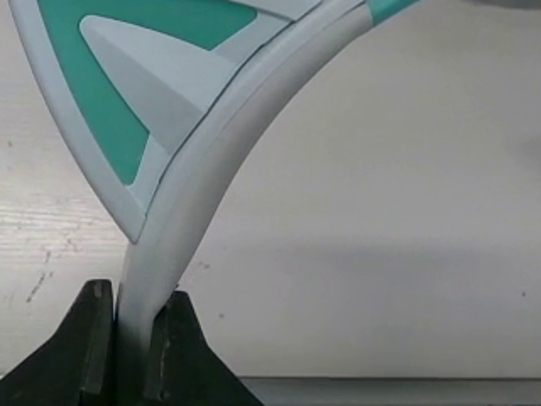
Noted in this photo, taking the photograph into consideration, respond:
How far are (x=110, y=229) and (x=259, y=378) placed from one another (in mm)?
160

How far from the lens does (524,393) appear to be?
0.554 metres

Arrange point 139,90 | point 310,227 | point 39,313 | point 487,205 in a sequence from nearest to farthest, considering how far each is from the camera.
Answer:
1. point 139,90
2. point 39,313
3. point 310,227
4. point 487,205

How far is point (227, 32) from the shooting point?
11.7 centimetres

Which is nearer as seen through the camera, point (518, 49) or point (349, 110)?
point (349, 110)

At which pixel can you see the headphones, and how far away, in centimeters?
(185, 193), 12.1 centimeters

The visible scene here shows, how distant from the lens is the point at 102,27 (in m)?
0.112

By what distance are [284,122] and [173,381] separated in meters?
0.453

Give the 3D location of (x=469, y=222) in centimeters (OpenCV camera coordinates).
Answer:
(15.6, 1.6, 55.8)

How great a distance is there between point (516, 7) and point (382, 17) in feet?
1.706

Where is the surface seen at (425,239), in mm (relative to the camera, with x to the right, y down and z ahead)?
(120, 29, 547)

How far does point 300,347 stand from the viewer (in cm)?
51.4

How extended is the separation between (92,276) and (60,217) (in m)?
0.051

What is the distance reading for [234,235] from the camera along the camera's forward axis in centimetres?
51.3

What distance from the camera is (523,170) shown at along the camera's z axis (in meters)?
0.574

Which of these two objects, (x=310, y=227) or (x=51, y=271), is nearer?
(x=51, y=271)

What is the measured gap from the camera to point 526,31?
59.0cm

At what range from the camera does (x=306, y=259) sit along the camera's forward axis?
1.718 feet
